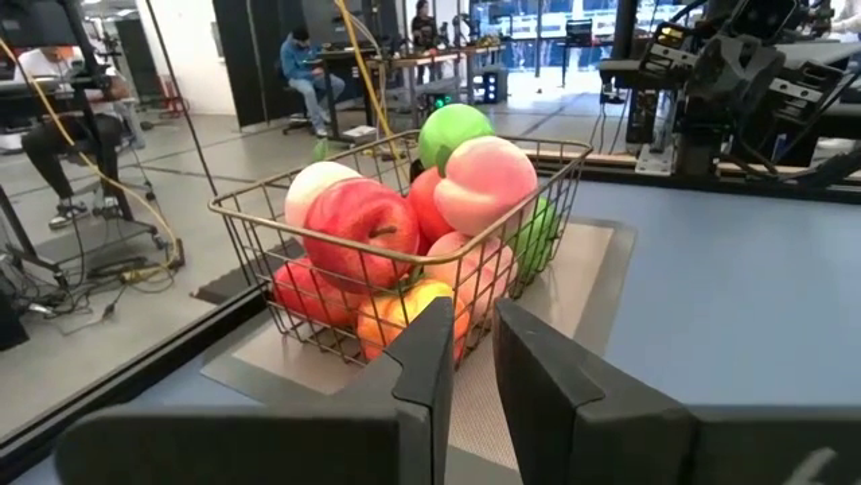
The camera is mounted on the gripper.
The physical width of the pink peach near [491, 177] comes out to 2.9in.
